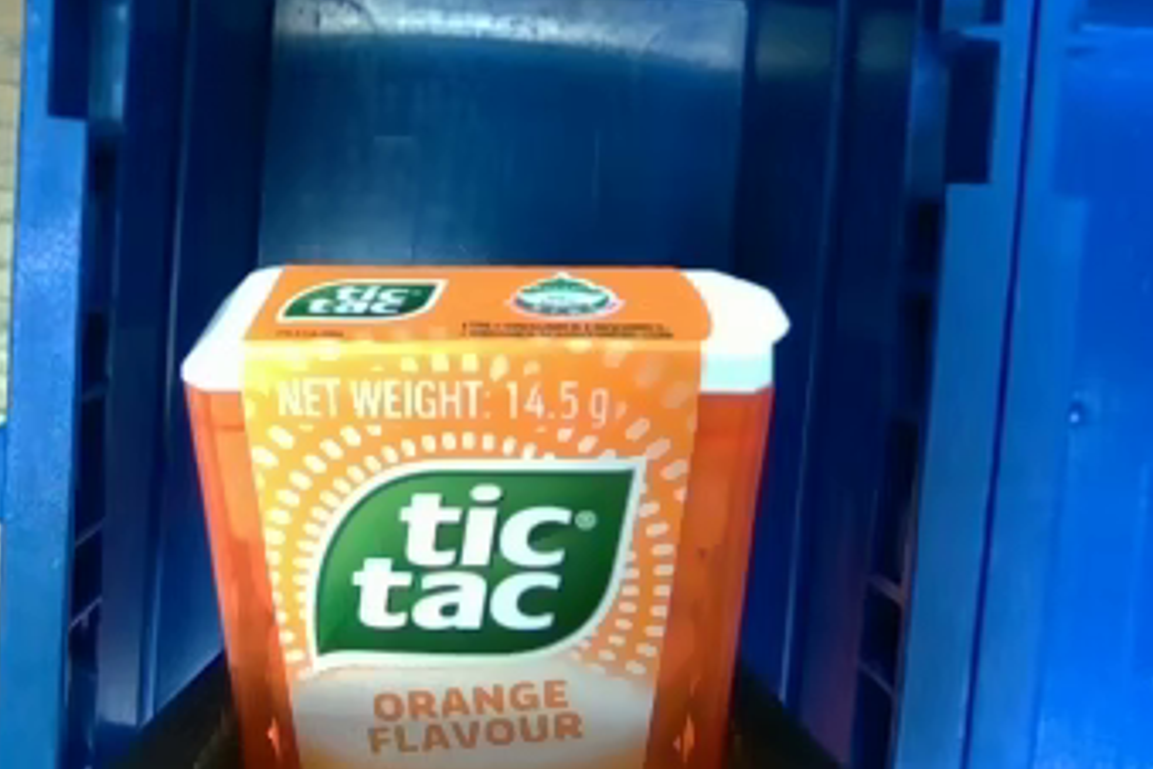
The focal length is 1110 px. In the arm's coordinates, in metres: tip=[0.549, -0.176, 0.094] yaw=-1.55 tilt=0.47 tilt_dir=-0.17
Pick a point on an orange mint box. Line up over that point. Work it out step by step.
Orange mint box: pixel (484, 569)
Spot straight below the gripper: (461, 724)
Error right in the picture: about 0.000 m
Error up in the picture: about 0.019 m
Picture right, in the arm's axes = (cos(yaw), sin(yaw)) = (cos(-1.55), sin(-1.55)) = (0.021, -1.000)
Picture up, in the arm's axes = (-sin(yaw), cos(yaw)) = (1.000, 0.021)
Move = error right * picture right + error up * picture up = 0.000 * (0.021, -1.000) + 0.019 * (1.000, 0.021) = (0.019, 0.000) m
Goal = tip + move = (0.549, -0.176) + (0.019, 0.000) = (0.568, -0.176) m
Distance to move = sqrt(0.019^2 + 0.000^2) = 0.019 m
Already lined up (within 0.02 m)? 0.019 < 0.02, so yes
